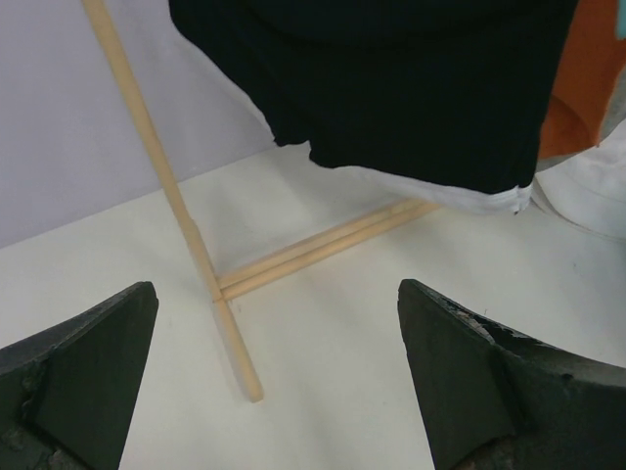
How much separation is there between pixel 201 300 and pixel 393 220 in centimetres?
27.7

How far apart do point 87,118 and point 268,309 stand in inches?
13.27

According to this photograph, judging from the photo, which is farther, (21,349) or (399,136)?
(399,136)

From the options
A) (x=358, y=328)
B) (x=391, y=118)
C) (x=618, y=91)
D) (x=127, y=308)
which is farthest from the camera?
(x=358, y=328)

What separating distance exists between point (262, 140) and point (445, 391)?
61.3 cm

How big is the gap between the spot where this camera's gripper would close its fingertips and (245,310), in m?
0.387

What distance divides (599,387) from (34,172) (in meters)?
0.638

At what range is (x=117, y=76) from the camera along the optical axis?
260 mm

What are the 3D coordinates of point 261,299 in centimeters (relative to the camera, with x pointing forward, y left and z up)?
(53.0, 6.6, -8.1)

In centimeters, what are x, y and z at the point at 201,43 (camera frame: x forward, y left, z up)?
(38.7, 10.4, 17.8)

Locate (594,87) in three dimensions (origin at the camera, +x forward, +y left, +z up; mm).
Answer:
(311, -197, 103)

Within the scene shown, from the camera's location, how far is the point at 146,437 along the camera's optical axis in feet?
1.423

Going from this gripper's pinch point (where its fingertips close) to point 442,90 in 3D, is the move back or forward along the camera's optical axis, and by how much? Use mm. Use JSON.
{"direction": "forward", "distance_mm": 100}

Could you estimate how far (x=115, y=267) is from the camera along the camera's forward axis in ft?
1.853

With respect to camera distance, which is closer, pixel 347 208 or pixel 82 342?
pixel 82 342

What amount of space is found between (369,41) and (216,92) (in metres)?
0.378

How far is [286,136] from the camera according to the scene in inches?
15.31

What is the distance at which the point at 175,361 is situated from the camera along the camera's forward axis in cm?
48.4

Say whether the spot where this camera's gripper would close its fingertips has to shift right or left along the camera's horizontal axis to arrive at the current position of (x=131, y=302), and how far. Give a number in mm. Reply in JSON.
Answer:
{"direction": "left", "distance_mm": 40}

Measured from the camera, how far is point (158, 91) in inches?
21.32

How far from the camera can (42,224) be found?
59.6 centimetres

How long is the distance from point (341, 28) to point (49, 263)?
52.7cm

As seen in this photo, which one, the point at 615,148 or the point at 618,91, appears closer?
the point at 618,91

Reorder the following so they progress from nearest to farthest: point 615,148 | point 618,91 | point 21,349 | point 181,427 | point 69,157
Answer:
point 21,349, point 618,91, point 181,427, point 69,157, point 615,148

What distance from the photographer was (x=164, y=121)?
576mm

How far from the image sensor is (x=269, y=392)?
46.1 cm

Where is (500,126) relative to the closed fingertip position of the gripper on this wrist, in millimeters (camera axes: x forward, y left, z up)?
(96, -117, 80)
